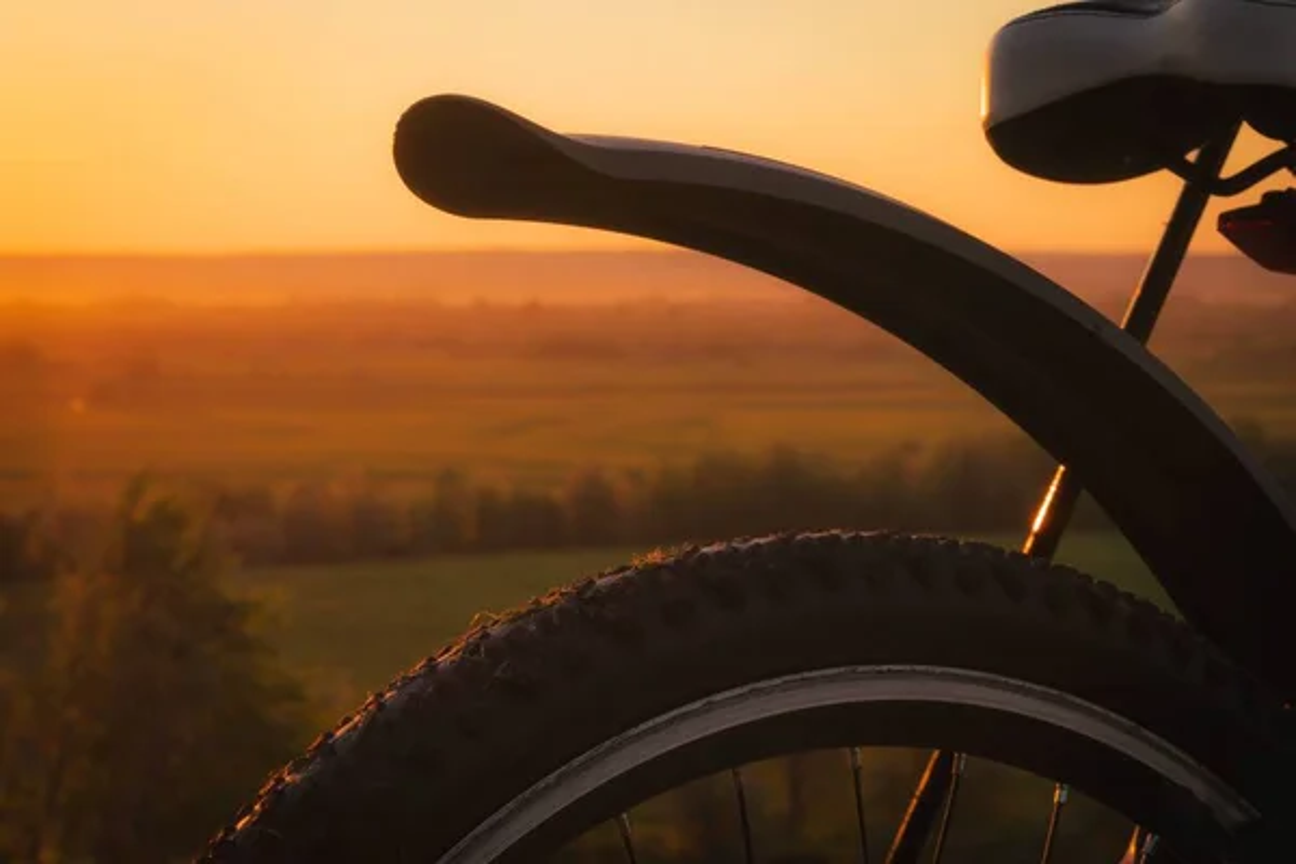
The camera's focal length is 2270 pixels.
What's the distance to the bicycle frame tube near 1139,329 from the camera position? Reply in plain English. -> Relative to the camera, the bicycle frame tube near 1139,329 sits at a depth of 101.0 cm.
